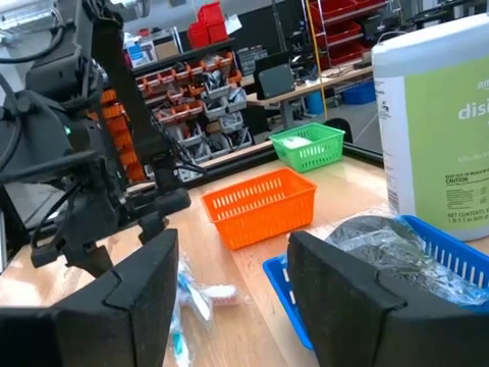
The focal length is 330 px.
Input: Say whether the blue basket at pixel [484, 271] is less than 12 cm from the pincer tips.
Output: No
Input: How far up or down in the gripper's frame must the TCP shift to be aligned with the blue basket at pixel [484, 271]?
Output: 8.6 cm down
